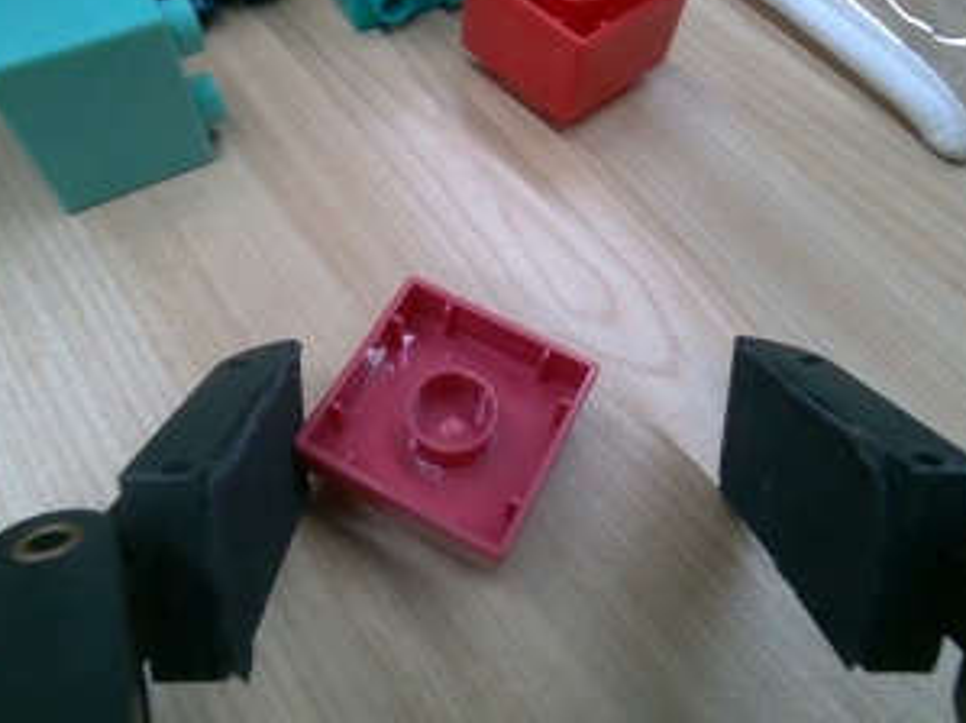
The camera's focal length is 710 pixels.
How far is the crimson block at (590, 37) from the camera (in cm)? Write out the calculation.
Actual size ≈ 4.2 cm
Opposite edges: (463, 37), (670, 37)
Size in the image = 670 − 463 = 207 px
Depth = focal length × actual size / size in the image = 710 × 4.2 / 207 = 14.4 cm
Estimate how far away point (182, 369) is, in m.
0.11
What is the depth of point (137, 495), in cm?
6.0
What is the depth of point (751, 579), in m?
0.10
